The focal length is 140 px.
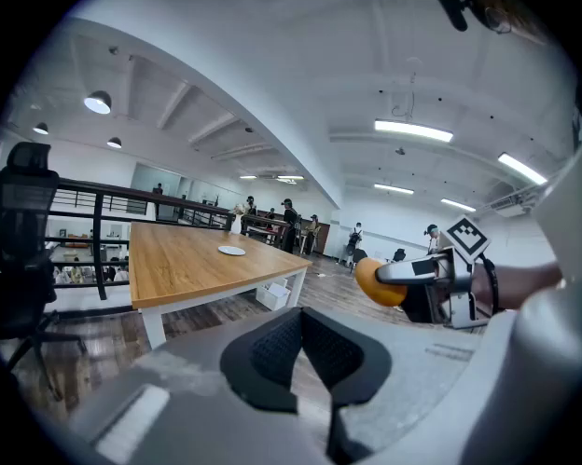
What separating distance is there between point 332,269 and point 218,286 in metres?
3.953

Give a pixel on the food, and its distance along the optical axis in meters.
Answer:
(375, 282), 0.177 meters

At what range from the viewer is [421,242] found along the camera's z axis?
3.941 meters

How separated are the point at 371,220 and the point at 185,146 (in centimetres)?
820.8

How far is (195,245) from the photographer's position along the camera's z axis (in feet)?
2.274

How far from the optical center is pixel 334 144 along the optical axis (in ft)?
11.270

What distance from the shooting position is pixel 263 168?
225.29 inches

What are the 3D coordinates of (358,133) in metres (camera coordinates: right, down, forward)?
(1.548, -2.304, 2.683)

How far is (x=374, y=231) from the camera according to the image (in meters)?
4.781

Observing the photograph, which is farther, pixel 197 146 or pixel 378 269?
pixel 197 146

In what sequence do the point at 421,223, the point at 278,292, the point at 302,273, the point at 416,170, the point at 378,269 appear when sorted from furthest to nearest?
the point at 421,223 → the point at 416,170 → the point at 278,292 → the point at 302,273 → the point at 378,269

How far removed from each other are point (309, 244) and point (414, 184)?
4425 millimetres

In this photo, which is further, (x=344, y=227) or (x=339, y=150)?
(x=344, y=227)

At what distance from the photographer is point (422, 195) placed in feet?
13.054

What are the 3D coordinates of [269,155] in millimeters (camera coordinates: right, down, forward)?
(-808, -2826, 4747)

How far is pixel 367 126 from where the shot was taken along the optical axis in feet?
7.974

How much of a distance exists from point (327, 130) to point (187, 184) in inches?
245.18

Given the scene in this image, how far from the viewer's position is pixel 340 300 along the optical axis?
217.3 centimetres
